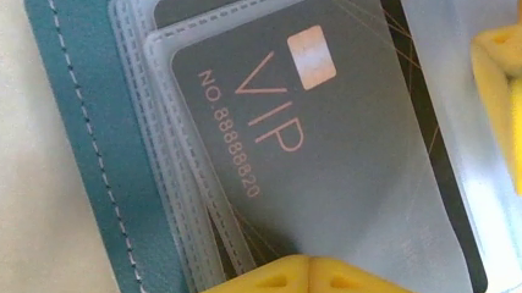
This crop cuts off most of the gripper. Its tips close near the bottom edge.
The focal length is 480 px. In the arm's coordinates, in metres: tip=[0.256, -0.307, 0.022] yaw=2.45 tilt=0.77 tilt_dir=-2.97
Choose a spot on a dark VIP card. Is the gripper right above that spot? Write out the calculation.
Dark VIP card: at (307, 98)
Spot straight below the gripper: (279, 271)
Gap right in the image ≈ -0.002 m
Gap up in the image ≈ 0.036 m
Image right, in the arm's axes = (cos(yaw), sin(yaw)) = (cos(2.45), sin(2.45)) = (-0.770, 0.638)
Image up, in the arm's axes = (-sin(yaw), cos(yaw)) = (-0.638, -0.770)
Move = gap right × image right + gap up × image up = -0.002 × (-0.770, 0.638) + 0.036 × (-0.638, -0.770) = (-0.021, -0.029) m
New position = tip + move = (0.256, -0.307) + (-0.021, -0.029) = (0.235, -0.336) m
Length of the move = √((-0.021)² + (-0.029)²) = 0.036 m
Lined up (within 0.02 m)? 0.036 ≥ 0.02, so no
